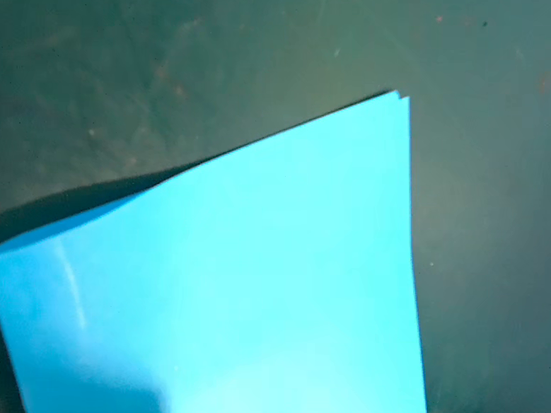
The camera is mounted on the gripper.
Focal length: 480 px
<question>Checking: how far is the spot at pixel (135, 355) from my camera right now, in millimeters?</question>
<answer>It's roughly 87 mm from the lens.</answer>
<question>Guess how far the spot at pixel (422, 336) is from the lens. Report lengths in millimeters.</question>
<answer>Close to 150 mm.</answer>
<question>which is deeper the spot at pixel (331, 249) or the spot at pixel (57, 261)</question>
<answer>The spot at pixel (331, 249) is the farther one.</answer>
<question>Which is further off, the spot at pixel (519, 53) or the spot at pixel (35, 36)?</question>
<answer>The spot at pixel (519, 53) is the farther one.</answer>
